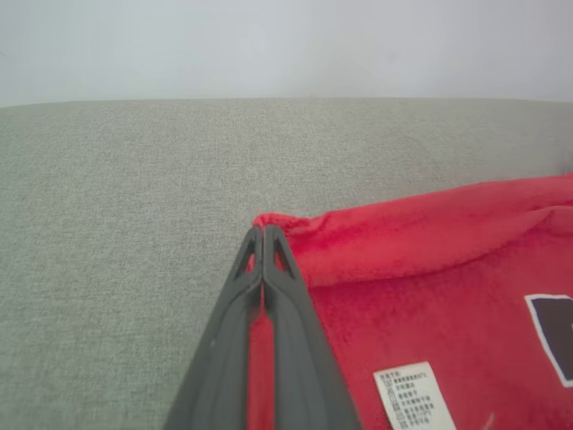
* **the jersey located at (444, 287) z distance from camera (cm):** 15.9
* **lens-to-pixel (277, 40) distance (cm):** 40.7
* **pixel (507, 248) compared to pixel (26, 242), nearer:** pixel (26, 242)
